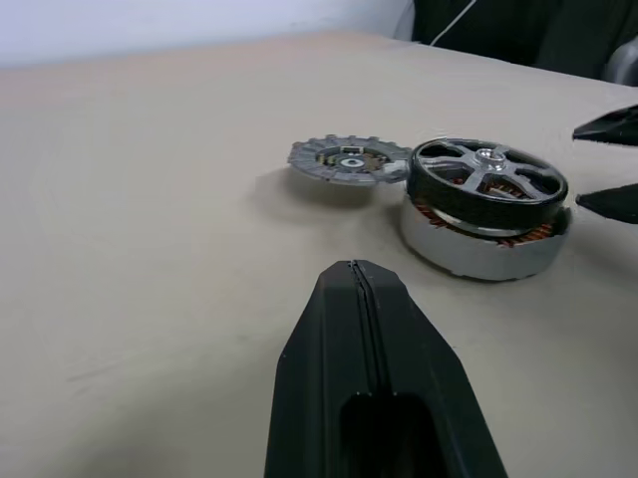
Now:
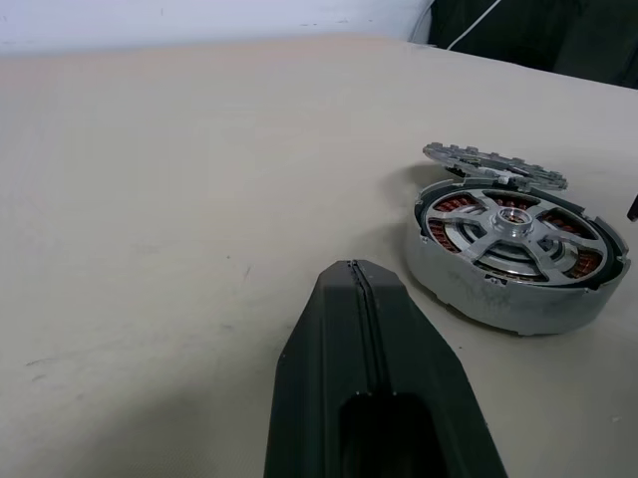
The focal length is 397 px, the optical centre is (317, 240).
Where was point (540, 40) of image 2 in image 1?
[522, 33]
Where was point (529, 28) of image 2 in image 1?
[511, 22]
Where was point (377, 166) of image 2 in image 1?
hidden
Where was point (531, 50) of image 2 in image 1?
[514, 43]
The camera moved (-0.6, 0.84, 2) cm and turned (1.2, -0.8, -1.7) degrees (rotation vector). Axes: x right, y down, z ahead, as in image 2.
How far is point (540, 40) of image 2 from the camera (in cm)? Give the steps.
Match in image 1: (522, 33)
Lens distortion: small
Without the rotation = (522, 33) rotated by (-1.2, 0.8, 1.7) degrees = (533, 48)
Shift in y = 48 − 40 = 8 px, too small to triangulate
Estimated depth ≈ 86.2 cm
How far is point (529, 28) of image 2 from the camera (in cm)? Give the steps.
Match in image 1: (511, 22)
Lens distortion: small
Without the rotation = (511, 22) rotated by (-1.2, 0.8, 1.7) degrees = (522, 37)
Shift in y = 37 − 28 = 9 px, too small to triangulate
Estimated depth ≈ 86.4 cm
